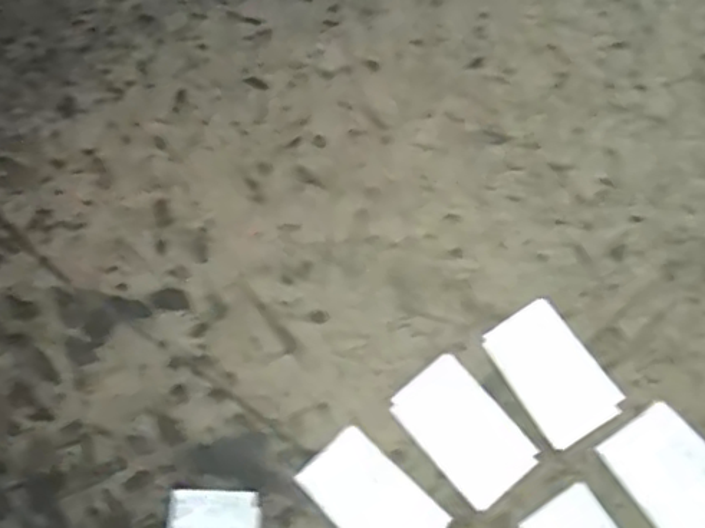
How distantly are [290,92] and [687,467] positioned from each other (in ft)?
1.33

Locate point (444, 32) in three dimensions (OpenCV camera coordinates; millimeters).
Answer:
(77, -194, 685)

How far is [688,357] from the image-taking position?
1.913 ft

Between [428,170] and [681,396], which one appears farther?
[428,170]

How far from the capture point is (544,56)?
0.68 meters

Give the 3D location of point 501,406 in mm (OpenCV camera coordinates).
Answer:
(104, 99, 568)

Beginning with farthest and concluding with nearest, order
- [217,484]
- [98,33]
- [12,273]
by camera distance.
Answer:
[98,33] → [12,273] → [217,484]

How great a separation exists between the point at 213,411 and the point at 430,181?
0.772 feet

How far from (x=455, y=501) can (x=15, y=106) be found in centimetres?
44.4

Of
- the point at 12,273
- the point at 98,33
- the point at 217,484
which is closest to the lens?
the point at 217,484

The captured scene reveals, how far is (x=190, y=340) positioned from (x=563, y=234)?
287mm

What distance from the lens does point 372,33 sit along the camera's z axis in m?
0.68

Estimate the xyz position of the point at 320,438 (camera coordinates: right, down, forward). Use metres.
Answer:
(-0.021, 0.117, 0.552)

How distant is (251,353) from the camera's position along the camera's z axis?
576 millimetres

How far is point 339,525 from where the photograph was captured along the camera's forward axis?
1.741 ft

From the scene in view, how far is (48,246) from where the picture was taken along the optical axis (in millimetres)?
600

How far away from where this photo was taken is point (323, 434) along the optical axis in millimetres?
553

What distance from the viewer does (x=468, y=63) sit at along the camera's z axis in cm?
67.3

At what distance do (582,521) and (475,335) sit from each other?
143mm

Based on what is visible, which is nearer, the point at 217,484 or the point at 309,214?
the point at 217,484

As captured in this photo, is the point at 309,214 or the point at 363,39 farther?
the point at 363,39

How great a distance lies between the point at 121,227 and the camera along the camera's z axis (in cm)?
60.8

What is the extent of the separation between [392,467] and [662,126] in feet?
1.14
